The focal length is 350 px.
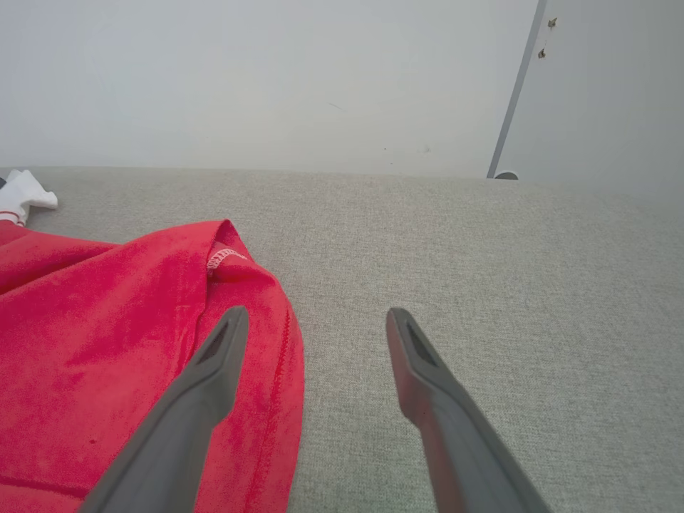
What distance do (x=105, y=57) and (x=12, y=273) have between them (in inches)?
18.28

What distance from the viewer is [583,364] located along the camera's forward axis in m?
0.20

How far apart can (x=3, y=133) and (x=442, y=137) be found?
76.8 centimetres

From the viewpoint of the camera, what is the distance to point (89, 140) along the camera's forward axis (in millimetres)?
577

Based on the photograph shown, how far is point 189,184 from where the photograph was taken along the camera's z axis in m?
0.35

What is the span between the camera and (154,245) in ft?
0.68

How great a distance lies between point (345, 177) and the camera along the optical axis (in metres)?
0.37

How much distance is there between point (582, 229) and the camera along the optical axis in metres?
0.30

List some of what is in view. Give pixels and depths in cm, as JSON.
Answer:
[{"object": "pale wall", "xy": [214, 86], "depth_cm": 51.7}]

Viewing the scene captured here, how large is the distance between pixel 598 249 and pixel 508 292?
101mm

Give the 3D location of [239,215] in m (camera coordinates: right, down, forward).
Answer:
(-0.088, -0.035, 0.297)

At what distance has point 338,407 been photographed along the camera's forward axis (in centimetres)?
17.7

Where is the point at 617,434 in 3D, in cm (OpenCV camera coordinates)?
(13.1, 8.5, 17.5)

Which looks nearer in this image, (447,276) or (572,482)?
(572,482)

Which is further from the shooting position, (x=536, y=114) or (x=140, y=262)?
(x=536, y=114)

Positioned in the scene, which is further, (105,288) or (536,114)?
(536,114)

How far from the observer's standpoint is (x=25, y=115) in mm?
553

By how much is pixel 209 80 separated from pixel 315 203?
0.34m
